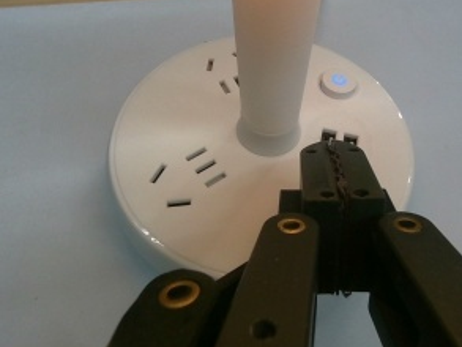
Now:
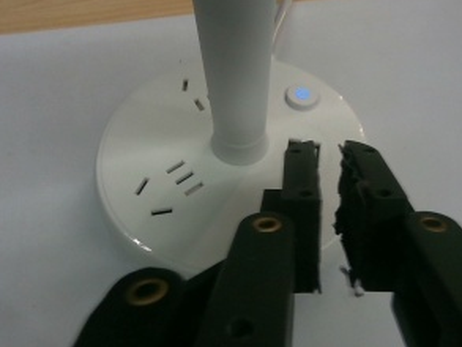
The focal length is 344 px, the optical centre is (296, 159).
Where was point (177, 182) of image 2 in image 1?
[197, 171]
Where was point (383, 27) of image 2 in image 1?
[424, 15]
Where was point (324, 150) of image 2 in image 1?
[361, 143]
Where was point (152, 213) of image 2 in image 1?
[168, 204]
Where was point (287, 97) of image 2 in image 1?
[322, 83]
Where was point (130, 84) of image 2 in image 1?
[151, 63]
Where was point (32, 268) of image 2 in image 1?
[37, 256]
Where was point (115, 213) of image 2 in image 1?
[127, 202]
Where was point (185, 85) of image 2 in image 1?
[210, 66]
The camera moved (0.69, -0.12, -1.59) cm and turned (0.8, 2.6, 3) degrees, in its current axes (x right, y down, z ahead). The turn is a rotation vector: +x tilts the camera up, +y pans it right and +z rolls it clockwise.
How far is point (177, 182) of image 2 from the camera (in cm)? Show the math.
Same point in image 1: (197, 171)
Lens distortion: small
Corrected for the turn = (197, 171) rotated by (-0.8, -2.6, -3) degrees = (181, 182)
Disparity in x = 181 − 177 = 4 px, too small to triangulate
Depth ≈ 13.2 cm
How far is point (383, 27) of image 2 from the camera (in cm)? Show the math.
Same point in image 1: (424, 15)
Lens distortion: small
Corrected for the turn = (424, 15) rotated by (-0.8, -2.6, -3) degrees = (398, 17)
Disparity in x = 398 − 383 = 15 px
Pixels from centre = 398 − 296 = 102 px
Depth = (focal length × move right − pixels from centre × move ahead) / disparity = (344 × 0.69 − 102 × (-1.59)) / 15 = (237.36 − (-162.18)) / 15 = 399.54 / 15 = 26.6 cm
